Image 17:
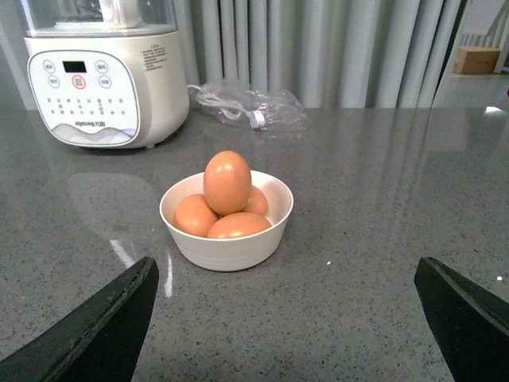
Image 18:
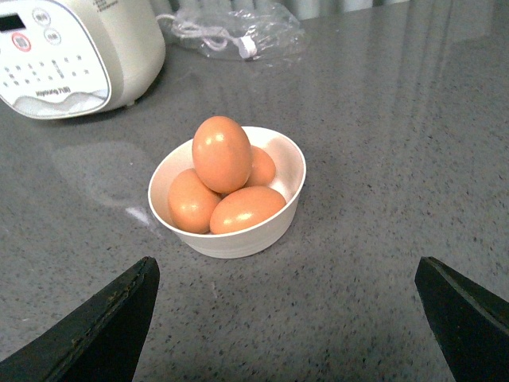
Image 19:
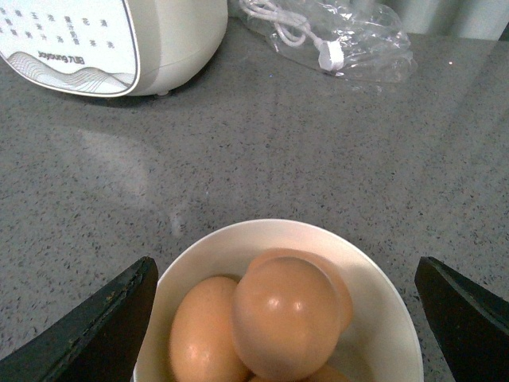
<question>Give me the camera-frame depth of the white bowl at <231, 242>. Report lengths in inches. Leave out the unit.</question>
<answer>6.5</answer>
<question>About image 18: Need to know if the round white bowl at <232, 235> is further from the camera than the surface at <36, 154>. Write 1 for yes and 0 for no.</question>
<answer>0</answer>
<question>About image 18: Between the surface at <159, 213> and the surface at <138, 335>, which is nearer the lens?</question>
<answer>surface at <138, 335></answer>
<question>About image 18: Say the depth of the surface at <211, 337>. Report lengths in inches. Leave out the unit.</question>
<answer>7.8</answer>
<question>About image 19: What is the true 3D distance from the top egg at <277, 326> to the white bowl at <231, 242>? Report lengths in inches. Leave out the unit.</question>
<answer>2.7</answer>
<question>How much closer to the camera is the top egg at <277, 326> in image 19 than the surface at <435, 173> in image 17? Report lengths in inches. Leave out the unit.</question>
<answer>12.8</answer>
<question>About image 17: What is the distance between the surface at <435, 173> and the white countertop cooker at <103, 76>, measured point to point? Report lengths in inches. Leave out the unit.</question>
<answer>18.2</answer>
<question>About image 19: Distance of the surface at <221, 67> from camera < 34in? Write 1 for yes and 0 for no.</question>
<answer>1</answer>
